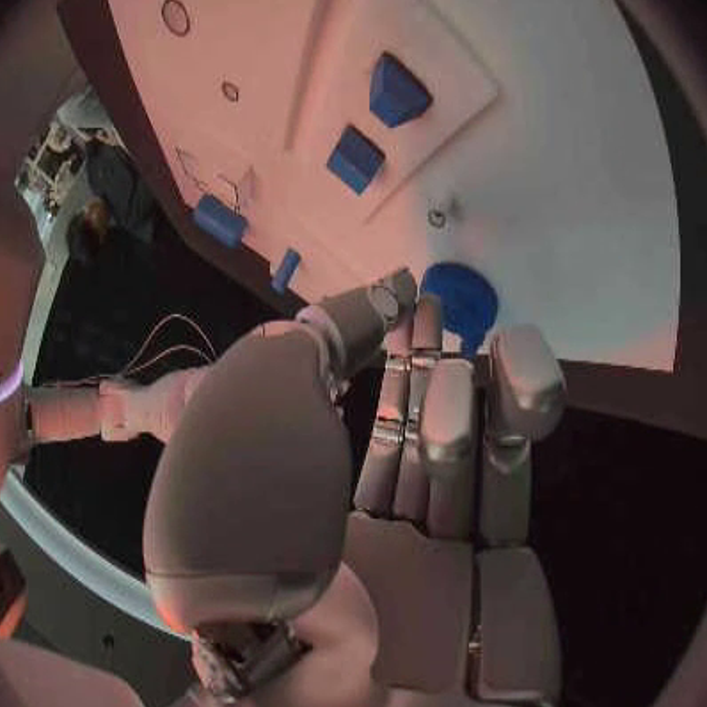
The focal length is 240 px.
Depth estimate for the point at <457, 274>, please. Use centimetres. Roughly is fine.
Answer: 15 cm.
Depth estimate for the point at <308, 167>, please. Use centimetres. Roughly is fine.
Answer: 14 cm.
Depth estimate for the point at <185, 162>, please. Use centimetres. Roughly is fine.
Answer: 16 cm.
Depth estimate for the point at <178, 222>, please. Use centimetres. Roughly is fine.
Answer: 42 cm.
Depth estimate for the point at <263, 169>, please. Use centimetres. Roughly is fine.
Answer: 16 cm.
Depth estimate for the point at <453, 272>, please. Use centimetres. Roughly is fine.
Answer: 15 cm.
